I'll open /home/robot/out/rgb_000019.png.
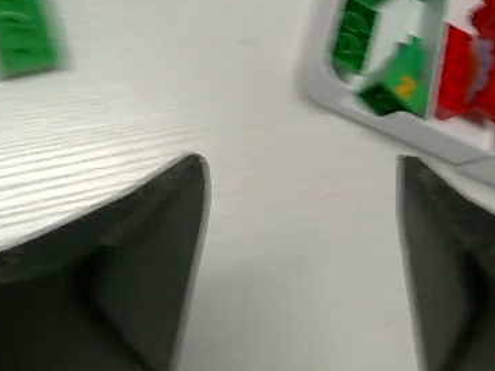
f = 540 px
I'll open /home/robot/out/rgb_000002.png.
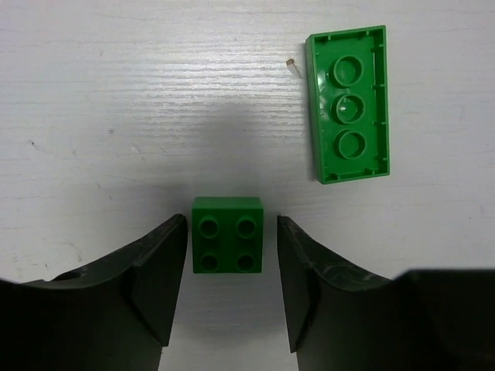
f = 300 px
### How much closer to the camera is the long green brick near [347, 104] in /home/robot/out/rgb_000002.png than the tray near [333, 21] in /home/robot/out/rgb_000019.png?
17.8cm

